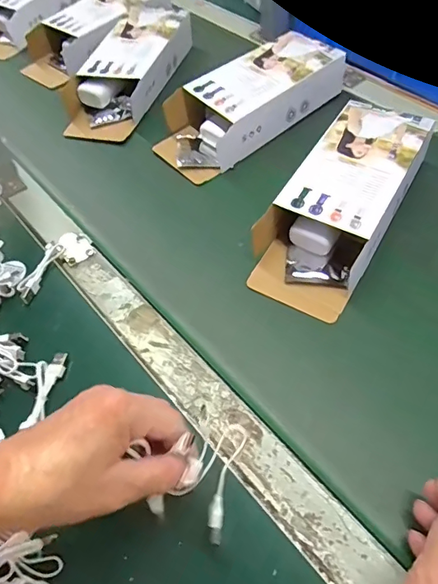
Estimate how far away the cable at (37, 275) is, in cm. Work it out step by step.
Endpoints: (59, 244), (20, 299)
Physical size ≈ 6.8 cm
Apparent size = √((59 − 20)² + (299 − 244)²) = 67 px
Focal length ≈ 450 px
Depth = focal length × physical size ÷ apparent size = 450 × 6.8 ÷ 67 = 45.7 cm
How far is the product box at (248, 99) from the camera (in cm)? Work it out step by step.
Endpoints: (161, 158), (326, 44)
Physical size ≈ 25.2 cm
Apparent size = √((326 − 161)² + (158 − 44)²) = 201 px
Depth = focal length × physical size ÷ apparent size = 450 × 25.2 ÷ 201 = 56.4 cm
